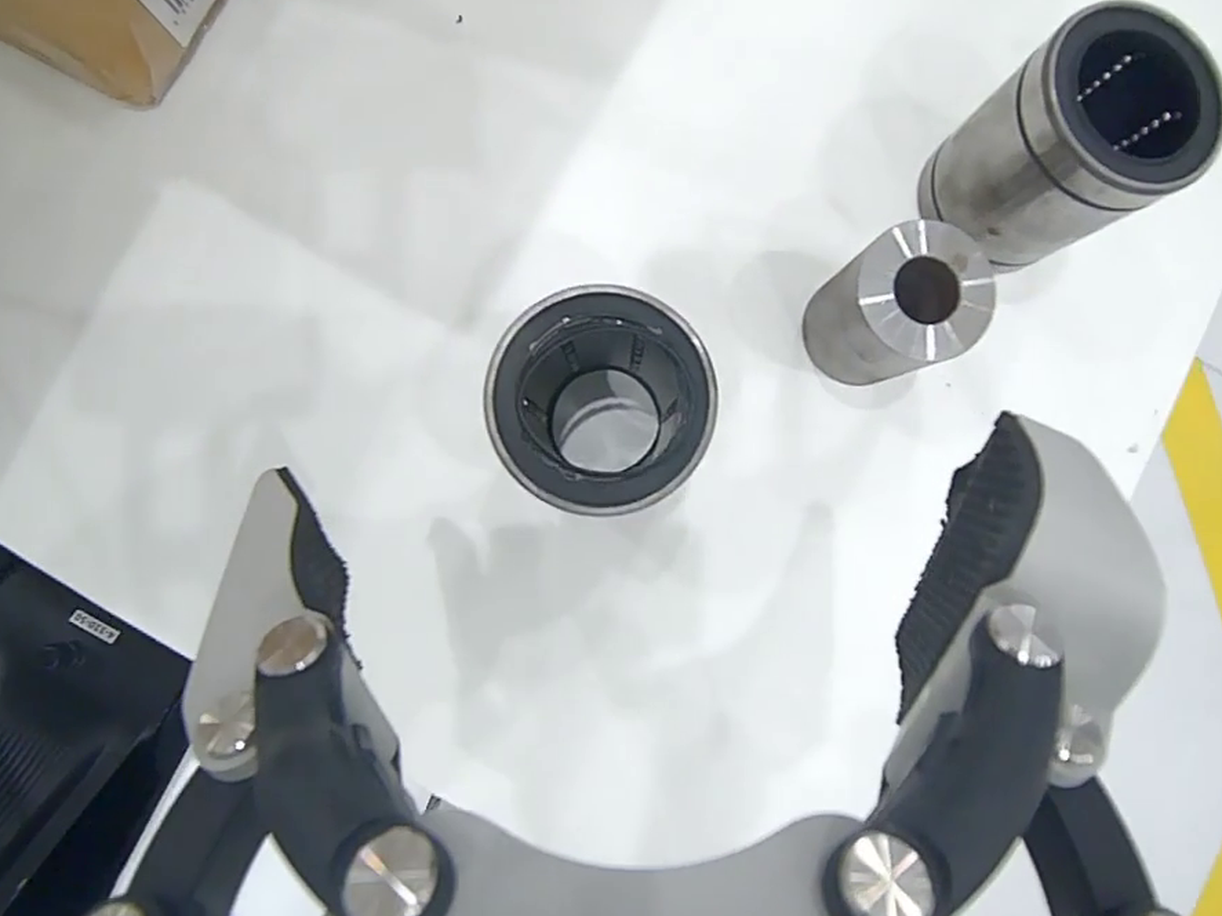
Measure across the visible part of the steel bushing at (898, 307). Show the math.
True span ≈ 3.4 cm
Edge pixels: (867, 245), (927, 365)
Span in pixels = √((927 − 867)² + (365 − 245)²) = 134 px
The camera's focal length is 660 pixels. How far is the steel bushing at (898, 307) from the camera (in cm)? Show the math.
Distance = focal length × true span / span in pixels = 660 × 3.4 / 134 = 16.7 cm
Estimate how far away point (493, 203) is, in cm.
21.5
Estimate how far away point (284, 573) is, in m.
0.091
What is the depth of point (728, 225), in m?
0.219
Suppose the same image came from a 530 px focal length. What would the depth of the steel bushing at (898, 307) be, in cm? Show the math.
Distance = focal length × true span / span in pixels = 530 × 3.4 / 134 = 13.4 cm
